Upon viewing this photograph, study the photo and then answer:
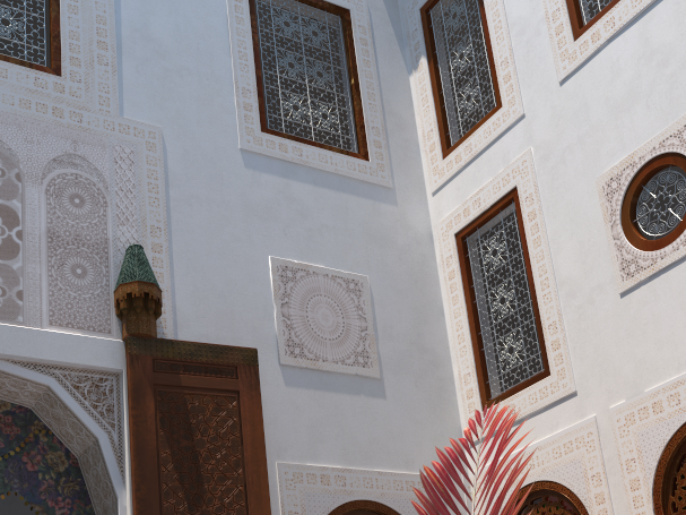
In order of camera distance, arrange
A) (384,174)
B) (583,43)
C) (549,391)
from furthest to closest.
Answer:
(384,174)
(583,43)
(549,391)

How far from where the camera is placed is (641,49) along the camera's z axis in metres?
4.42

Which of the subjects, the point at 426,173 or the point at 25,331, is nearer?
the point at 25,331

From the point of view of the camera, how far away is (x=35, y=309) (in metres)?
3.94

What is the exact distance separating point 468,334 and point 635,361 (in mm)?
1084

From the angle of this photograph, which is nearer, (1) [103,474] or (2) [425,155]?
(1) [103,474]

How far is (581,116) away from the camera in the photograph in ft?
15.2

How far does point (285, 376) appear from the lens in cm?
446

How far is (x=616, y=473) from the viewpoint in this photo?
401 cm

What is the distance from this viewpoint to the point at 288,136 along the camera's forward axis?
517 centimetres

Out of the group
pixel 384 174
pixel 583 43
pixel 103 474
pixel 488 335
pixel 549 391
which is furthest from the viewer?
pixel 384 174

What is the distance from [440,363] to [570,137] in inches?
47.8

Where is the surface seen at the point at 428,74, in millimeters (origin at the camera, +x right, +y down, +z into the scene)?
(462, -965, 5729)

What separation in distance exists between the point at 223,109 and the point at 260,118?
204mm

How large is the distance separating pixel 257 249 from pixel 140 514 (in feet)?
4.90

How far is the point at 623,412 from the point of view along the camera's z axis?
159 inches

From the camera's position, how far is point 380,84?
5733 millimetres

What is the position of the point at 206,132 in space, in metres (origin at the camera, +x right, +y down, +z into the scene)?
(-0.65, -0.57, 4.88)

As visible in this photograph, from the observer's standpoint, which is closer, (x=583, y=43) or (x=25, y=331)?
(x=25, y=331)

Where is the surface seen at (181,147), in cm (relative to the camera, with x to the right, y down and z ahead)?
(-75, -49, 475)

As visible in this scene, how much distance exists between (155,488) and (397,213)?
218 centimetres

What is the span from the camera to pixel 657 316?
13.2 feet

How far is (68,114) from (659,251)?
8.38 ft
